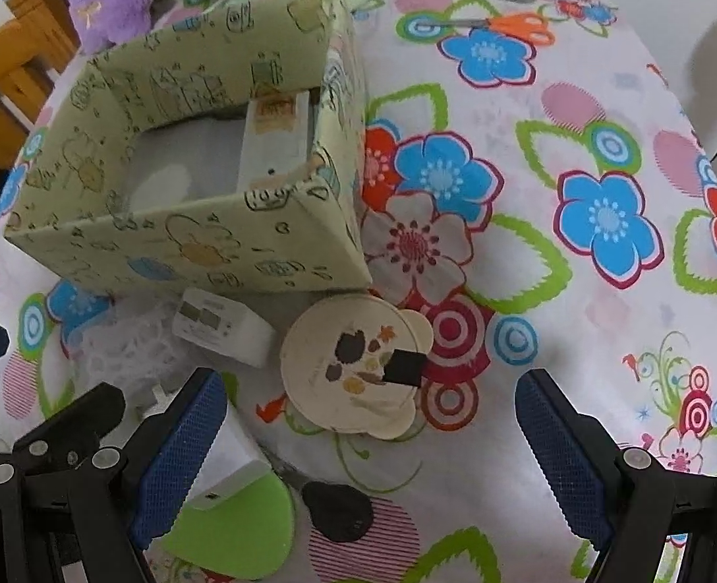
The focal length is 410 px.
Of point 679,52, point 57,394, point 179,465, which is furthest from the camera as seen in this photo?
point 679,52

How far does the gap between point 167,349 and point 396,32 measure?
12.32 inches

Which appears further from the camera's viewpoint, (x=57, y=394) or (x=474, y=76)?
(x=474, y=76)

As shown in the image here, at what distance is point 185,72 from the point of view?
0.763 feet

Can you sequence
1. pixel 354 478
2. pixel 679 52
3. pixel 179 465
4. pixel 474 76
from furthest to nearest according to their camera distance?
pixel 679 52 → pixel 474 76 → pixel 354 478 → pixel 179 465

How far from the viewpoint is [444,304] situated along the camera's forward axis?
8.65 inches

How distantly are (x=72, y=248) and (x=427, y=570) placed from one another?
0.801 feet

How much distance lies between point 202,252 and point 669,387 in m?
0.260

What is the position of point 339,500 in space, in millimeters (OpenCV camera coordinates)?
(-10, 108, 189)

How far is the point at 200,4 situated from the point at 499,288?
48.1cm

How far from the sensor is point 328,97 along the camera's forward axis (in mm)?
154

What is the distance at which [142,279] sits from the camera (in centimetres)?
21.0

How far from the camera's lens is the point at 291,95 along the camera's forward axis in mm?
252

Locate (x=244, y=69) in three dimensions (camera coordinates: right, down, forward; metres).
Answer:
(-0.078, -0.148, 0.237)

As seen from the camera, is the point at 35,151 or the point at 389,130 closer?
the point at 389,130

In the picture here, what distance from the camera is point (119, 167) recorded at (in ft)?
0.854

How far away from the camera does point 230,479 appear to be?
6.78 inches

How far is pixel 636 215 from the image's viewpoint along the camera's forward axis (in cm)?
21.9

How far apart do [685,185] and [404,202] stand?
0.215m

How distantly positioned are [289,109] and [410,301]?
14.7 cm

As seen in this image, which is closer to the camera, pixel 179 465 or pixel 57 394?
pixel 179 465

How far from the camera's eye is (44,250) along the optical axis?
0.567 feet

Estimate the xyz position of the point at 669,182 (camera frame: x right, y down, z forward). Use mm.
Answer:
(225, -75, 223)
